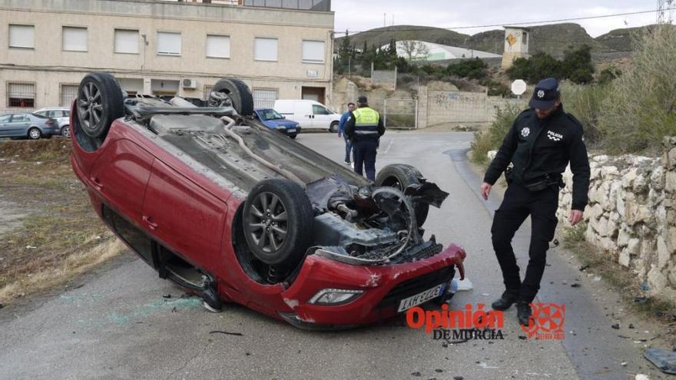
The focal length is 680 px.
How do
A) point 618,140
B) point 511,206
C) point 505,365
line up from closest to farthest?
point 505,365
point 511,206
point 618,140

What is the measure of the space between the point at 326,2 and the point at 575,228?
3670 cm

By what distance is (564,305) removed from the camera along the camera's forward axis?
5.73 meters

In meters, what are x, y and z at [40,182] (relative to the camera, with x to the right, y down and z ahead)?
(-7.76, -0.20, 17.75)

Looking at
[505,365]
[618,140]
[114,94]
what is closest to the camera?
[505,365]

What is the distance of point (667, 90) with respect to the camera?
8.23 metres

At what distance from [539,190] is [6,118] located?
30.2 m

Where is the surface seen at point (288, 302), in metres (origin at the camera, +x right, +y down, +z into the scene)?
(-0.35, 0.80, 4.84)

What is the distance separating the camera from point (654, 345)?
15.5 ft

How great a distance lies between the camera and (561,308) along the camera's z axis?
5.64 m

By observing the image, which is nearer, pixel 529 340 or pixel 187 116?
pixel 529 340

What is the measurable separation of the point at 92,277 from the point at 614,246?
5.27 metres

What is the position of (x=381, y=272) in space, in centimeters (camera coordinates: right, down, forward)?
(30, 56, 466)

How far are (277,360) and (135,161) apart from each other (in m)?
2.31

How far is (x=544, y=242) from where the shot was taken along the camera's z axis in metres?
5.17

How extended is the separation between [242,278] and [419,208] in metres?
1.71

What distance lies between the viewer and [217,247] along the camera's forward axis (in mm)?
5180

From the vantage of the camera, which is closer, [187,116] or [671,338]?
[671,338]

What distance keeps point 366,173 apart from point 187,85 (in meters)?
31.0

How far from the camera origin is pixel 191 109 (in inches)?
270

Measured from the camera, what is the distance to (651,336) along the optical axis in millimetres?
4902

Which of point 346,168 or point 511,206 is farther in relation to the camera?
point 346,168

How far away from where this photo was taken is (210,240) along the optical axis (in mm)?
5219
